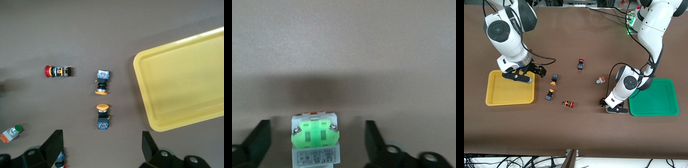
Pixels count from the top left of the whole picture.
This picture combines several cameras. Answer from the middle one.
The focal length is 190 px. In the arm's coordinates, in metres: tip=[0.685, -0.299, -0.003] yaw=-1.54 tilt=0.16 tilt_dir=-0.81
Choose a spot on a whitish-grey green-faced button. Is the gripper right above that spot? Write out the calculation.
Whitish-grey green-faced button: at (316, 141)
Going straight down, the gripper lands at: (318, 127)
Offset right in the picture ~ -0.002 m
Offset up in the picture ~ -0.006 m
Picture right, in the arm's axes = (cos(yaw), sin(yaw)) = (cos(-1.54), sin(-1.54)) = (0.031, -1.000)
Picture up, in the arm's axes = (-sin(yaw), cos(yaw)) = (1.000, 0.031)
Move = offset right * picture right + offset up * picture up = -0.002 * (0.031, -1.000) + (-0.006) * (1.000, 0.031) = (-0.006, 0.002) m
Target = tip + move = (0.685, -0.299) + (-0.006, 0.002) = (0.679, -0.297) m
Distance to move = sqrt((-0.006)**2 + 0.002**2) = 0.006 m
Lined up (within 0.02 m)? 0.006 < 0.02, so yes
